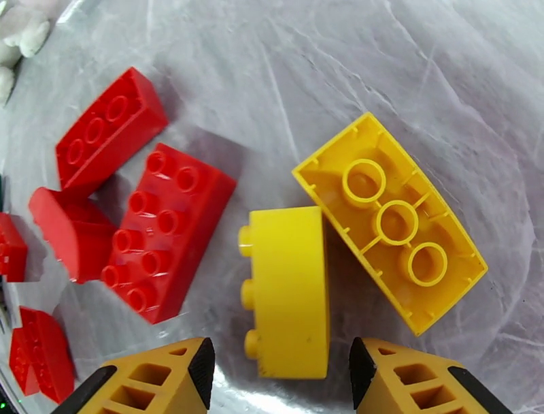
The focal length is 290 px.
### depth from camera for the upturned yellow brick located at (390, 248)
8.1 centimeters

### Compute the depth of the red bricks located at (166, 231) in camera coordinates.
9.4 centimeters

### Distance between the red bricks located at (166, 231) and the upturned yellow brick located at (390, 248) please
7.3 centimeters

